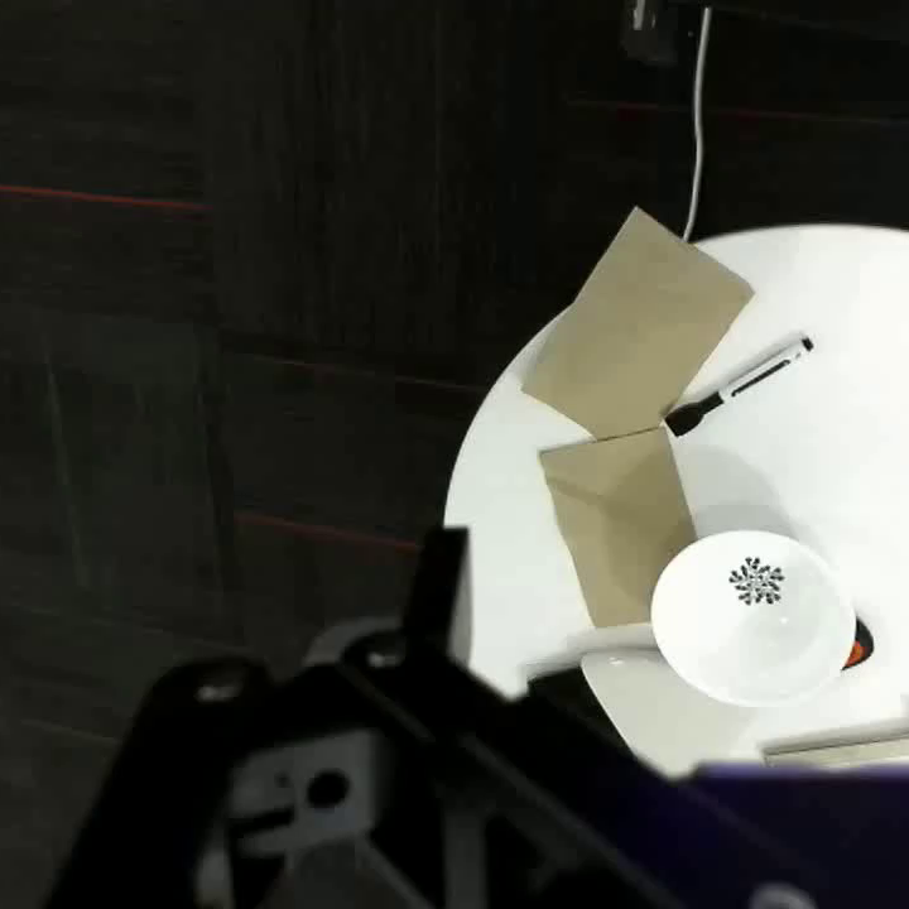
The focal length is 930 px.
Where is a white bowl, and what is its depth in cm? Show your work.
Pixel: (753, 616)
Endpoints: (657, 641), (846, 593)
Span in the image = √((846 - 657)² + (641 - 593)²) = 195 px
True span ≈ 14.0 cm
Depth = focal length × true span / span in the image = 930 × 14.0 / 195 = 66.8 cm
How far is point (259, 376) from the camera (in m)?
1.54
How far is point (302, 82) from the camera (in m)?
1.35
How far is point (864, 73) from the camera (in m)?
1.18
